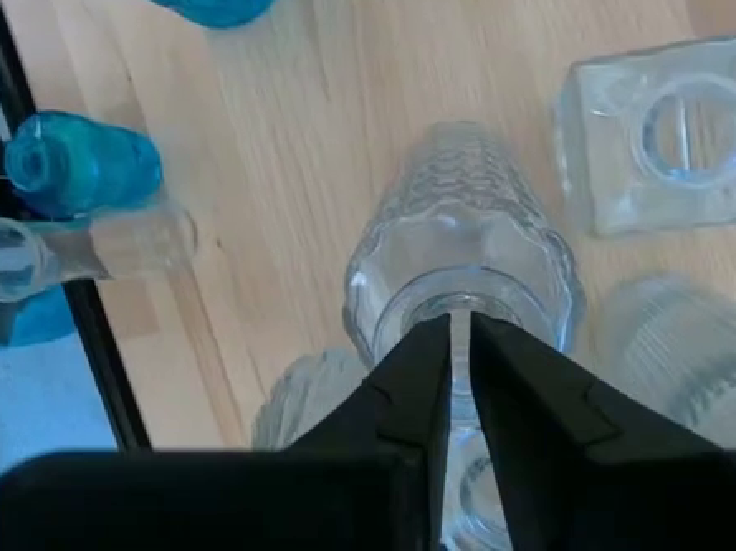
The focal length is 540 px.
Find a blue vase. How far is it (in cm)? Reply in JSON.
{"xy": [83, 167], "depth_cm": 34.9}
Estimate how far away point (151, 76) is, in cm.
41.3
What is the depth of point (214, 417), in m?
0.441
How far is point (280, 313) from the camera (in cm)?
41.5
